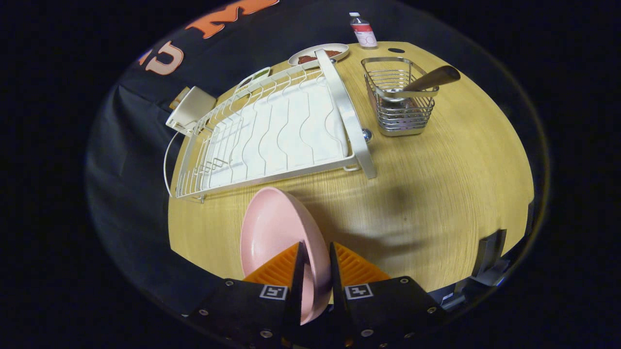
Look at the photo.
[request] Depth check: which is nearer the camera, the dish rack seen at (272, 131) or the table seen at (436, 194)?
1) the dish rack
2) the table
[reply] 2
